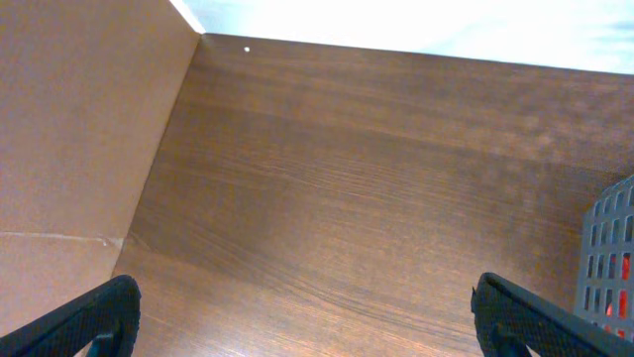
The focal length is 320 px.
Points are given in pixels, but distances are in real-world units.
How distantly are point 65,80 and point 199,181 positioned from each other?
23.1cm

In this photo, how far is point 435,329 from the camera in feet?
1.41

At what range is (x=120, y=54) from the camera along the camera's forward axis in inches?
19.13

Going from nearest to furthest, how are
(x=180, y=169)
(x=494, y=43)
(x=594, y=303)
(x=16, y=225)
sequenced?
(x=594, y=303)
(x=16, y=225)
(x=494, y=43)
(x=180, y=169)

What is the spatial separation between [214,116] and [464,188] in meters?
0.44

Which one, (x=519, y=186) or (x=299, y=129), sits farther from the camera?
(x=299, y=129)

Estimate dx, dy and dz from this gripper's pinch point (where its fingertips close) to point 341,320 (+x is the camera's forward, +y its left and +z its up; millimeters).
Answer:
(360, -32, -167)

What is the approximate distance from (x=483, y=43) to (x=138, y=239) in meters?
0.64

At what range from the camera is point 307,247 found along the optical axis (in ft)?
1.61

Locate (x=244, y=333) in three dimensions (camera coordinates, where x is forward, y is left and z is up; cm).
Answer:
(47.8, 11.2, -23.0)

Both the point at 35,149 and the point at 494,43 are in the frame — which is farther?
the point at 494,43

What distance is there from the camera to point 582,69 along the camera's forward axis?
473 mm

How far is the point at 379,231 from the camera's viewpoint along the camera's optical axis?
0.48 metres

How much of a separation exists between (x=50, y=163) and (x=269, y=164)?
0.30m

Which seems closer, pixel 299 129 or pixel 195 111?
pixel 299 129

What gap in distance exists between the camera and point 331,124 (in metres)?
0.53

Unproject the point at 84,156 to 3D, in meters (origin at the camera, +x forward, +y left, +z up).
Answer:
(0.463, 0.340, 0.034)

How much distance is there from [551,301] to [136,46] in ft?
2.31

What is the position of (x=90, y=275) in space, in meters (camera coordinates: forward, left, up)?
(0.512, 0.367, -0.154)

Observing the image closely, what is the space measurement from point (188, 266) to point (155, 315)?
0.48 m

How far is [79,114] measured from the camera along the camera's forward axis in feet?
1.46

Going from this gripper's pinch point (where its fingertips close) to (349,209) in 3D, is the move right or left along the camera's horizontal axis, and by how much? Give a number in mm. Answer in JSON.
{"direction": "right", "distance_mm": 47}

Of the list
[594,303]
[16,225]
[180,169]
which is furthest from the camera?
[180,169]

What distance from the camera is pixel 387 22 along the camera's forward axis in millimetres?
485

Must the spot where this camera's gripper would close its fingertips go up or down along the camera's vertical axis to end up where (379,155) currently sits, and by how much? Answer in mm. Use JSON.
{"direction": "up", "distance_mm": 72}

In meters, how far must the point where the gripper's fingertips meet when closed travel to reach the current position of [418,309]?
0.40

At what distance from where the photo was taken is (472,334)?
8.5cm
